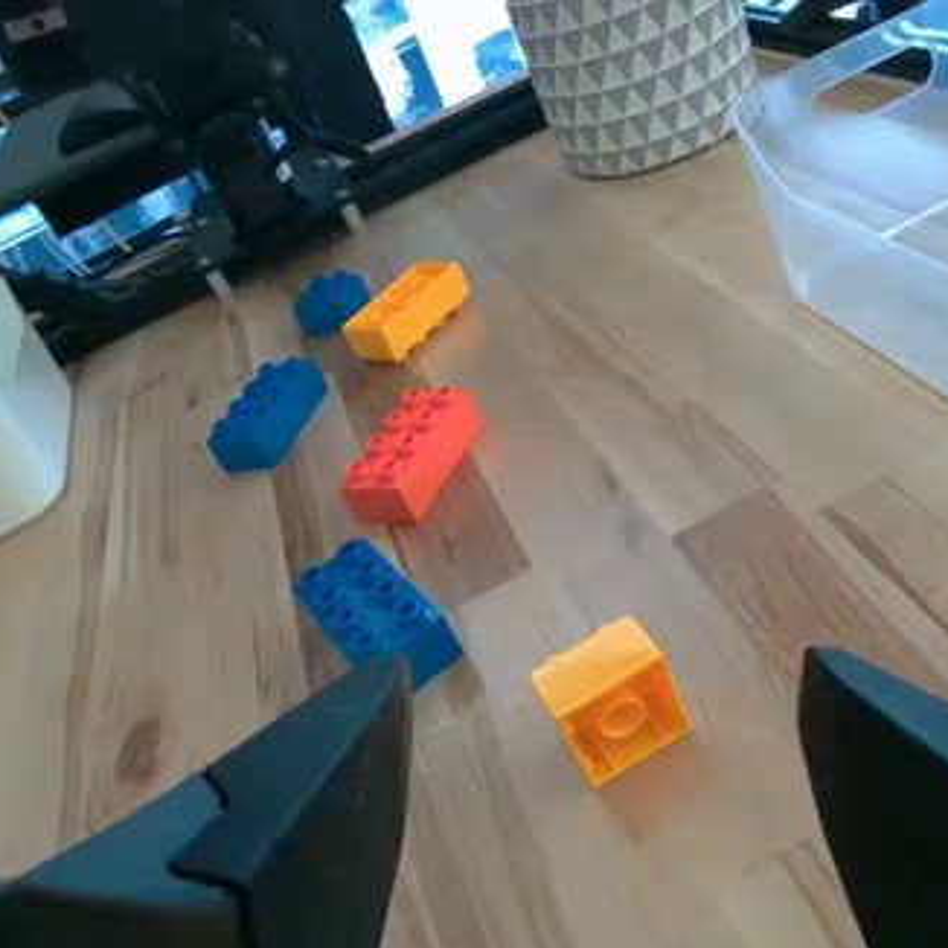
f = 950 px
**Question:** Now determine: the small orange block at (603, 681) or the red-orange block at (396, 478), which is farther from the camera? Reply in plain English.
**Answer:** I think the red-orange block.

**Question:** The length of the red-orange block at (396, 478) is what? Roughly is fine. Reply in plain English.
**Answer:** I'd guess 3 inches.

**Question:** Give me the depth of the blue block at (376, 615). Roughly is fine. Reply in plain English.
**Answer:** Depth: 12 inches.

